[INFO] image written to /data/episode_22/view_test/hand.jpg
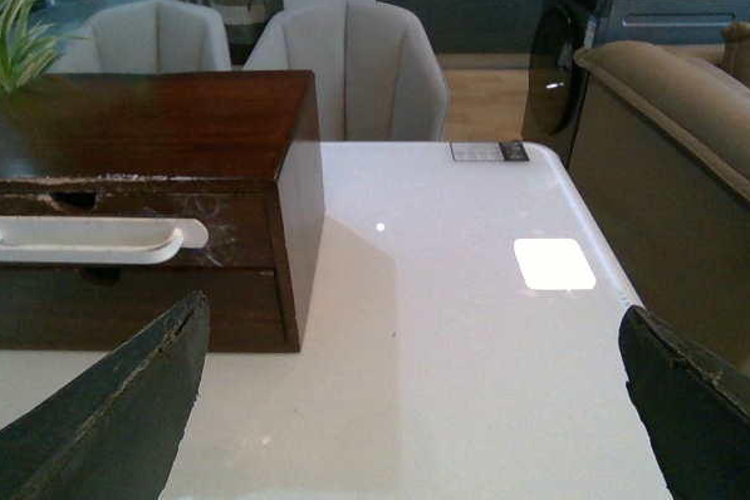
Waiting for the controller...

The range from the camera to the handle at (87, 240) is 0.428m.
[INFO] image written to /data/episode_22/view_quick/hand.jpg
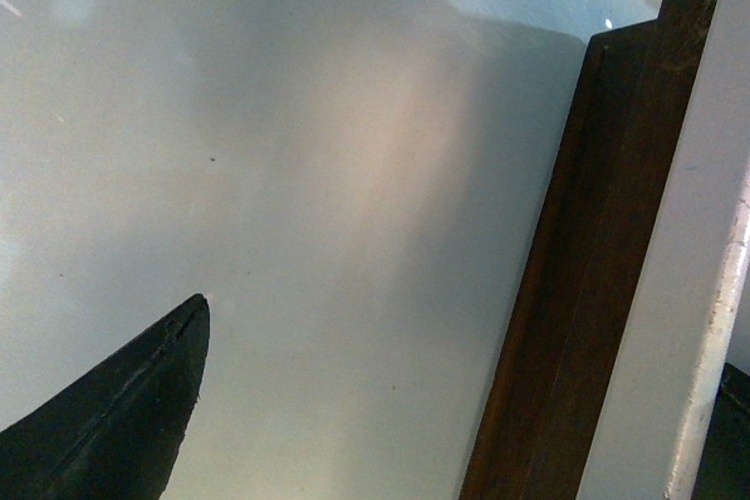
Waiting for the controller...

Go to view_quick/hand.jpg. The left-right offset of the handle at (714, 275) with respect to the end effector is 0.048m right.
